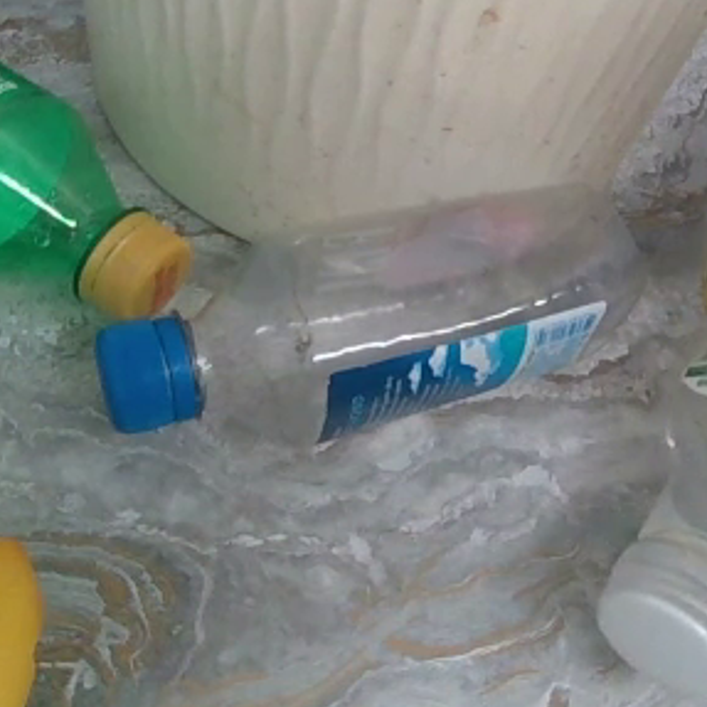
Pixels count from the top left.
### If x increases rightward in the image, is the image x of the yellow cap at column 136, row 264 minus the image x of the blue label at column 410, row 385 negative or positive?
Negative.

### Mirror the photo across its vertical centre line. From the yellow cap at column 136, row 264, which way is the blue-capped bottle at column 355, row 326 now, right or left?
Left.

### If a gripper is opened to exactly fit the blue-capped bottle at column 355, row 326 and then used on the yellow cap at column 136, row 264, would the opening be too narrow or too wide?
Too wide.

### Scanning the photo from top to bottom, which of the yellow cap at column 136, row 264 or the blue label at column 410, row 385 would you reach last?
The blue label.

